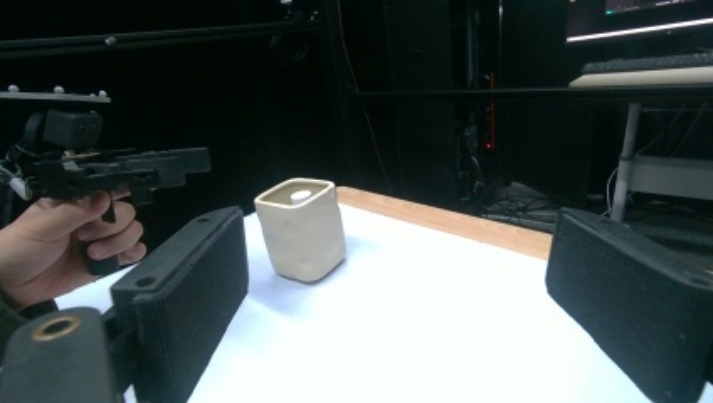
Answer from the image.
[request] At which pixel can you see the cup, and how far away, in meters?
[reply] column 303, row 230, 0.42 m
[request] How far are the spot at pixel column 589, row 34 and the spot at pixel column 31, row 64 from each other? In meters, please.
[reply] 1.82 m
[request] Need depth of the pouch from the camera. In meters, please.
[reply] not in this picture
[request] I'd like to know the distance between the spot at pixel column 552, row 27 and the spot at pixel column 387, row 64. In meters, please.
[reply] 0.86 m
